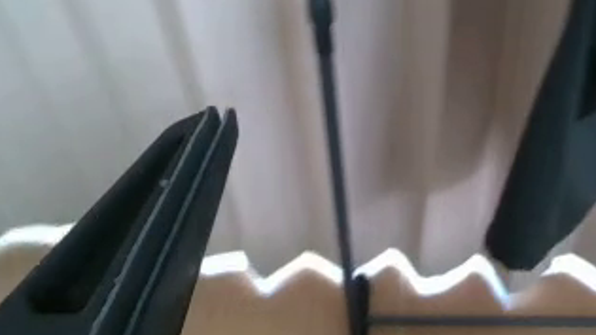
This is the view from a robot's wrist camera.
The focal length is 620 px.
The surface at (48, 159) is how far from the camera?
5 ft

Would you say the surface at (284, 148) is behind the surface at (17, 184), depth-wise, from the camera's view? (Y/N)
N

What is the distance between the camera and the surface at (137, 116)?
4 ft

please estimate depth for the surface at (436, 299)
5 ft

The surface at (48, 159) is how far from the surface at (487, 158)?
3 ft

